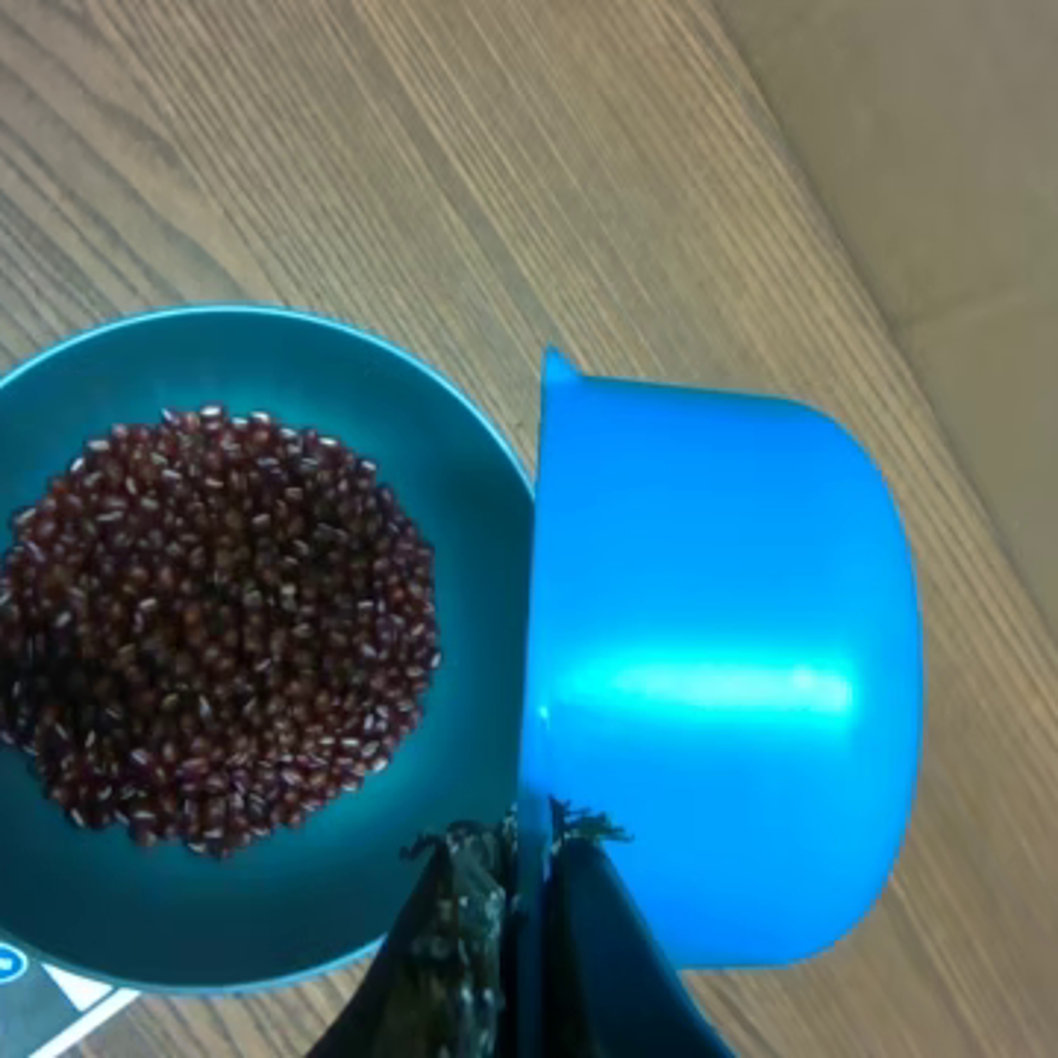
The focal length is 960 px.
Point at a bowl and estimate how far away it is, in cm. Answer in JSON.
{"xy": [163, 921], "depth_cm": 24.9}
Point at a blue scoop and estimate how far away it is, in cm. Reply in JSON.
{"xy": [724, 671], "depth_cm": 10.2}
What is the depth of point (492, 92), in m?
0.386
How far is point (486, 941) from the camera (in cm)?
6.8
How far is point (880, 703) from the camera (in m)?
0.106
